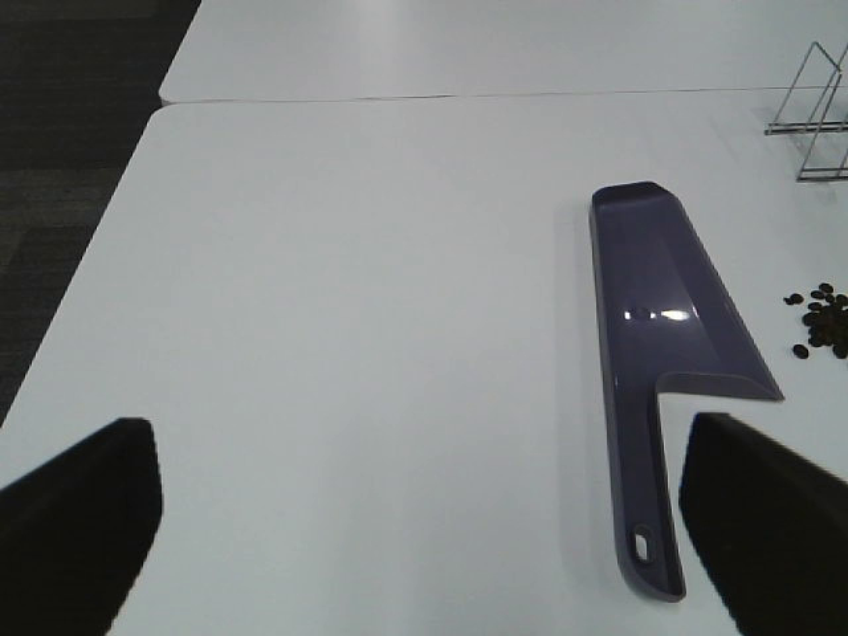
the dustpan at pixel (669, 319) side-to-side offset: right: 17.6 cm
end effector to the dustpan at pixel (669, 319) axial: 31.3 cm
